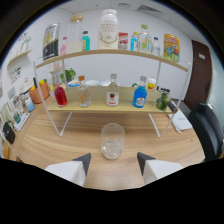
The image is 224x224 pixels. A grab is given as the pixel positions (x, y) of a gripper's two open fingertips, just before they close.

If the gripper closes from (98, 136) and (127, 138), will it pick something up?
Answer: Yes

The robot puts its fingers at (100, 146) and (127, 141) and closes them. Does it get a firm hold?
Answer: Yes

